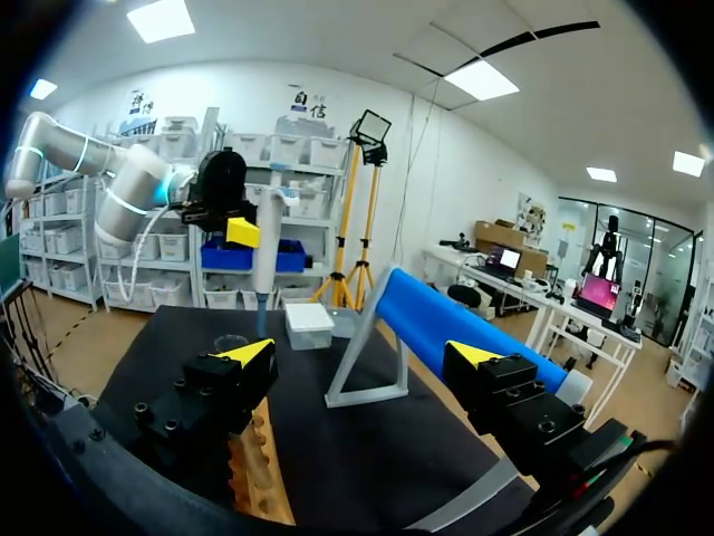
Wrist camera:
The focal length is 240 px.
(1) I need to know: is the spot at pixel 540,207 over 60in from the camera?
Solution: Yes.
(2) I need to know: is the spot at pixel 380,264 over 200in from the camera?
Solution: No.
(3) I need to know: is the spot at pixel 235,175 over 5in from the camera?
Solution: Yes.
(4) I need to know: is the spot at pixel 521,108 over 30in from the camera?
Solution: Yes.
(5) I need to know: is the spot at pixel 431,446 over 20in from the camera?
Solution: No.
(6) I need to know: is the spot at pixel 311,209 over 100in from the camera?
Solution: No.
